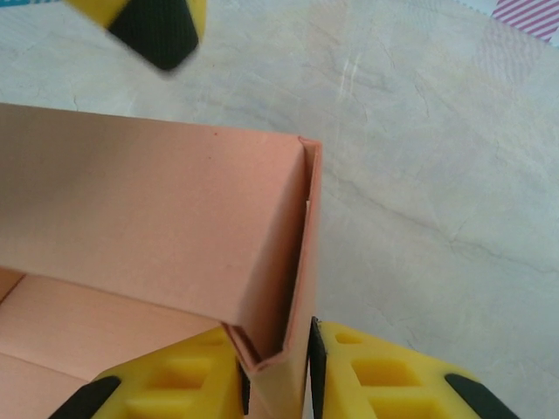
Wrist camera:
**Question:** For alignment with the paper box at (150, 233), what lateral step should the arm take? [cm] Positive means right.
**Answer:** -2.2

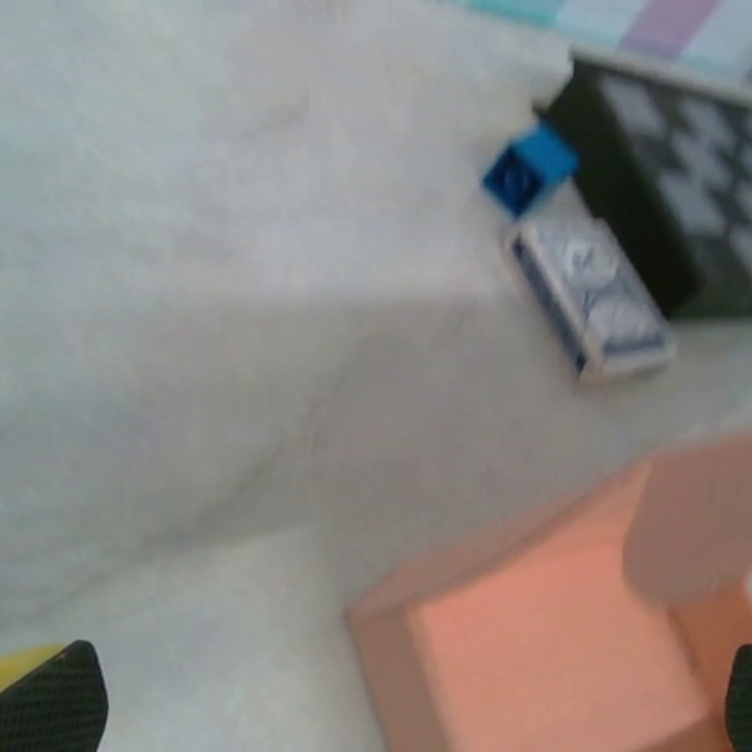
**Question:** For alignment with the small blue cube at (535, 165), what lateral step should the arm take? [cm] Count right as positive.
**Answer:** 6.6

